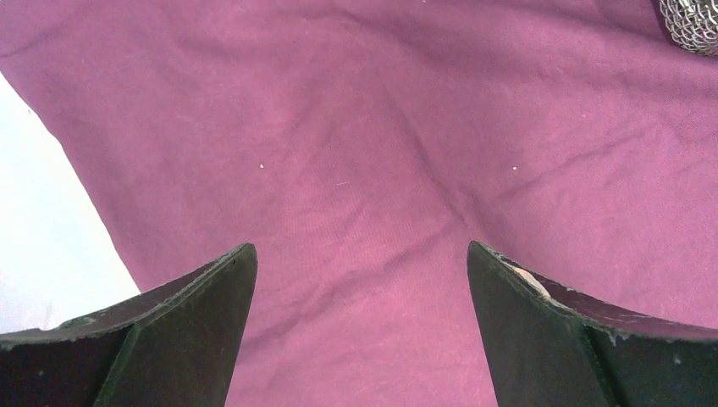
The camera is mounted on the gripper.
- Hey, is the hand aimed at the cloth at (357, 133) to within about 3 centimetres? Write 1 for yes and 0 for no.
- 0
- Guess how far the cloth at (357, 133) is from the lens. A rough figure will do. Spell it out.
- Twenty-seven centimetres
